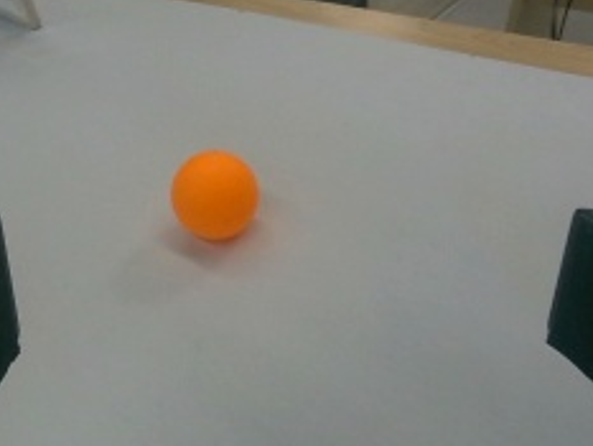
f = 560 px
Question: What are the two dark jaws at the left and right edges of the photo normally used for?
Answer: They are normally used for gripping and holding objects.

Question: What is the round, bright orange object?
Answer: A small orange ball.

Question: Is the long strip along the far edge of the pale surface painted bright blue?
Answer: No, the strip along the far edge is a light tan, wood-like colour.

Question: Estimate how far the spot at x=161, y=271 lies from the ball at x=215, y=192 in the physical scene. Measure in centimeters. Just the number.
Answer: 4.3

